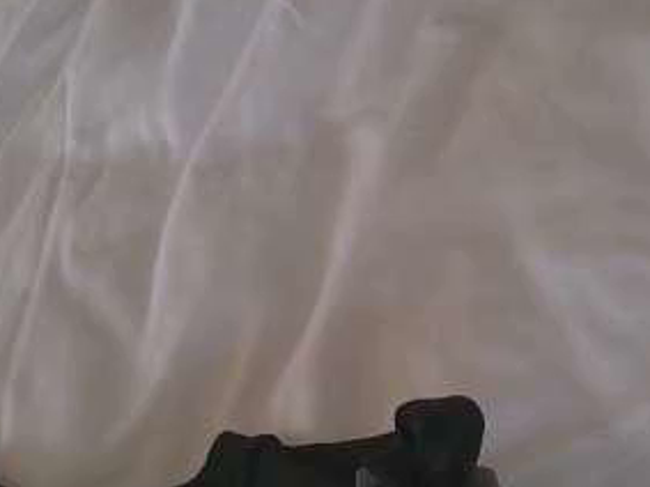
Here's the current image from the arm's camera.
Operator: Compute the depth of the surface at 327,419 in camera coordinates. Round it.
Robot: Depth: 30 centimeters.
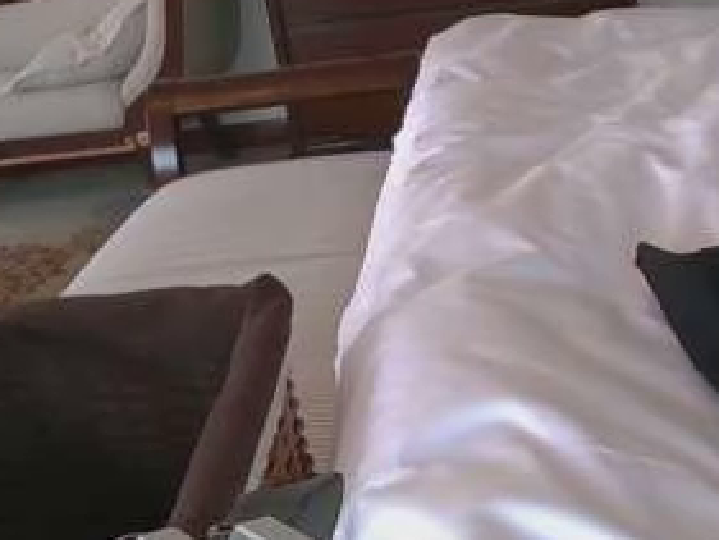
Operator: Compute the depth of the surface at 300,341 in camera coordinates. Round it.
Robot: Depth: 103 centimeters.
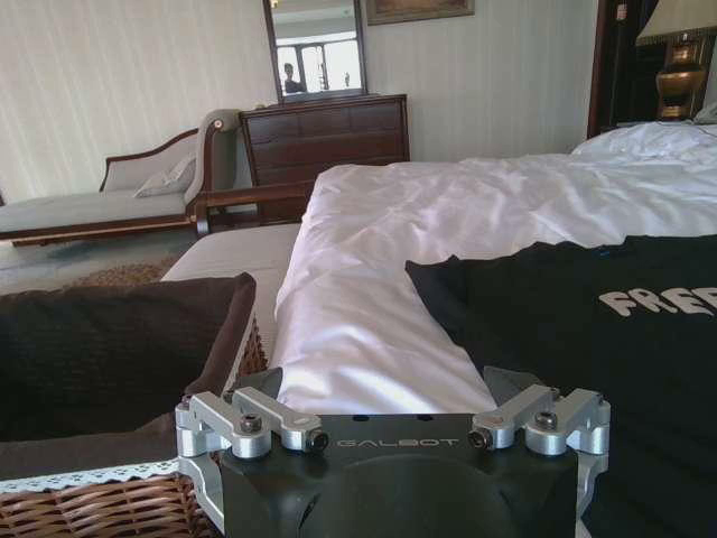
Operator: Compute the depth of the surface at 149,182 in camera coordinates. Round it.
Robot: Depth: 297 centimeters.
